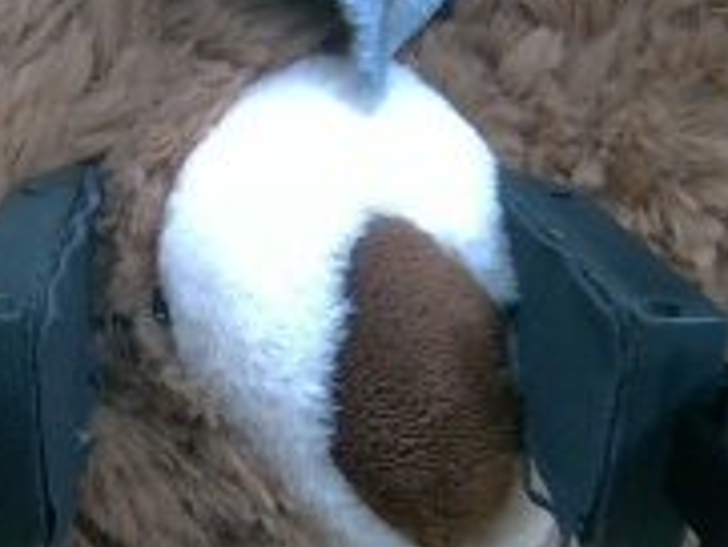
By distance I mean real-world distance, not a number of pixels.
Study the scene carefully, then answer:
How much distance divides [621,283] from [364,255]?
40 millimetres

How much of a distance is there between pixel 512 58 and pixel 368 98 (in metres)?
0.039

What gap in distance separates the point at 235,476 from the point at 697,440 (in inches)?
2.91

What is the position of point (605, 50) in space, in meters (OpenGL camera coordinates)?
(0.041, 0.039, -0.158)

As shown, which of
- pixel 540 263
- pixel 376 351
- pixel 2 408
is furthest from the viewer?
pixel 376 351

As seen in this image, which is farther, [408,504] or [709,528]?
[408,504]

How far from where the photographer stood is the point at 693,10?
0.161 meters

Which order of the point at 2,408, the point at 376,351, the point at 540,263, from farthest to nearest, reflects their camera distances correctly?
the point at 376,351 > the point at 540,263 > the point at 2,408

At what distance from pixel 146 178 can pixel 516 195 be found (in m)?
0.053

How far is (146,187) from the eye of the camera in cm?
12.5

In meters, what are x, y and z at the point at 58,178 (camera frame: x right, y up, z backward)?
(-0.040, 0.012, -0.108)

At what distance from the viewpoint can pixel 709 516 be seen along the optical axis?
0.078 m

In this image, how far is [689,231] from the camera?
16.0cm

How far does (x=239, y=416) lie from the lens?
0.131 metres

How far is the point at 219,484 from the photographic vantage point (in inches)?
5.26

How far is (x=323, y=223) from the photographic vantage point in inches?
5.10

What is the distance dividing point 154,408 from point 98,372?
0.44 inches

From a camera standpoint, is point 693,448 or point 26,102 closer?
point 693,448

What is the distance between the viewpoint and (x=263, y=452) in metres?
0.131

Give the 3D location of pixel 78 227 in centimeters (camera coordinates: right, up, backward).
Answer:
(-3.1, 0.5, -9.1)

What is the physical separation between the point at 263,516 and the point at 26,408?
66 millimetres

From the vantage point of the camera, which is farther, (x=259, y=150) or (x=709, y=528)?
(x=259, y=150)

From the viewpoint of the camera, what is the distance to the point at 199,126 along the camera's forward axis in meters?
0.136
